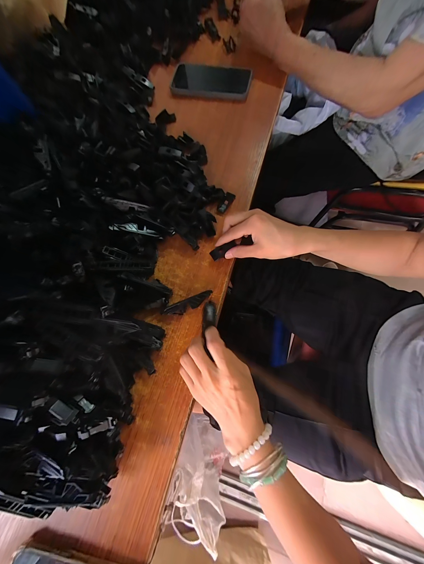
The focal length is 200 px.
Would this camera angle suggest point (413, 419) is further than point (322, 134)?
No

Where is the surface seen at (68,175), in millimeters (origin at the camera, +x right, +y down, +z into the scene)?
(-235, -174, 331)

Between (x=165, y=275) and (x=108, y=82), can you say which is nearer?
(x=165, y=275)

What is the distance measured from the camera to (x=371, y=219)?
650mm

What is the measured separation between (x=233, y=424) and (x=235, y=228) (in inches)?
9.85

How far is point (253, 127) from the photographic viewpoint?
0.399m

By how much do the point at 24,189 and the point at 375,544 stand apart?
1329 millimetres

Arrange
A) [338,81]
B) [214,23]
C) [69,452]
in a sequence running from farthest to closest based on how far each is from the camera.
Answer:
[214,23] → [338,81] → [69,452]

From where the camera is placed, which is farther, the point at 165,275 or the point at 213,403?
the point at 165,275

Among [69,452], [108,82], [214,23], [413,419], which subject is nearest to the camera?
[69,452]

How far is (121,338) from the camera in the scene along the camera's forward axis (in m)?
0.259

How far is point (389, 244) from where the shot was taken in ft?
0.987

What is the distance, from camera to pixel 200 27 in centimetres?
47.3

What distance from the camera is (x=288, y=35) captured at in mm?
379

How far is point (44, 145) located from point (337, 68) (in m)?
0.535

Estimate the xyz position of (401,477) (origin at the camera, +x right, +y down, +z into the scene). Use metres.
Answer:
(0.268, 0.276, 0.285)

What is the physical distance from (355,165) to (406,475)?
2.048ft

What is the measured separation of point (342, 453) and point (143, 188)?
0.540 meters

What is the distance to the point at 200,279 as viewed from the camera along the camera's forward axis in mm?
324

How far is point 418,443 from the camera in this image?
26.3cm

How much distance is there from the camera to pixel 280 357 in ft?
2.090

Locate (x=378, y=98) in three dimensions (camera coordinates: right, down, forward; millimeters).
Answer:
(302, -333, 367)
